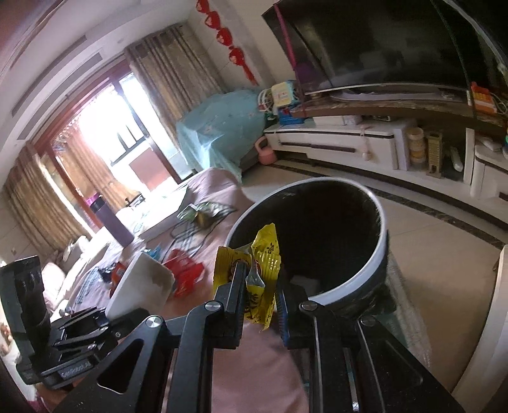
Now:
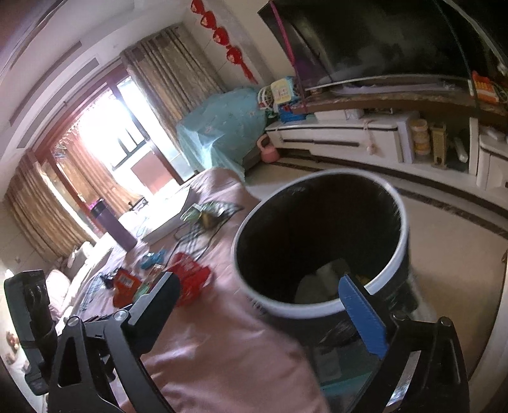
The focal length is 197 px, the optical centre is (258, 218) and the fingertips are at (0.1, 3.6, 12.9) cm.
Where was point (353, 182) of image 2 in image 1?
[340, 189]
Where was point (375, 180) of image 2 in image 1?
[360, 188]
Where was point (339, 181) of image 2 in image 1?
[327, 187]
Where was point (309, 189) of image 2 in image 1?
[299, 194]
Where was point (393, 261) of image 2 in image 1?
[369, 264]
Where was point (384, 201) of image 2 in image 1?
[368, 208]
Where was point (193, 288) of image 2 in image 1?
[187, 283]
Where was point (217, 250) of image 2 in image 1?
[210, 248]
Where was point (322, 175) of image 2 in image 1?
[312, 182]
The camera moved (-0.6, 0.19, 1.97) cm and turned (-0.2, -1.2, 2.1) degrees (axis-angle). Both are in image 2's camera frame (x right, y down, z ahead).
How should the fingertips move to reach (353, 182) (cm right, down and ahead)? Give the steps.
In image 1: (340, 189)
Lens distortion: small
Without the rotation = (340, 189) rotated by (0.2, 1.2, -2.1) degrees = (344, 185)
Shift in x = 344 − 353 = -9 px, too small to triangulate
Estimated depth ≈ 23.7 cm
Right of the camera ≈ 12.7 cm
Down from the camera ≈ -4.8 cm
From the fingertips = (right, down, depth) − fingertips = (12.7, -4.8, 23.7) − (0.1, 3.6, 12.9) = (12.6, -8.4, 10.8) cm
If I closed now, would that point be between the fingertips? no
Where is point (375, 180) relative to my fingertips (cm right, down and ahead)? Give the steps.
In image 1: (360, 188)
Lens distortion: too large to triangulate
Estimated depth ≈ 20.4 cm
Right of the camera ≈ 14.2 cm
Down from the camera ≈ -4.6 cm
From the fingertips = (right, down, depth) − fingertips = (14.2, -4.6, 20.4) − (0.1, 3.6, 12.9) = (14.1, -8.2, 7.5) cm
If I closed now, would that point be between the fingertips? no
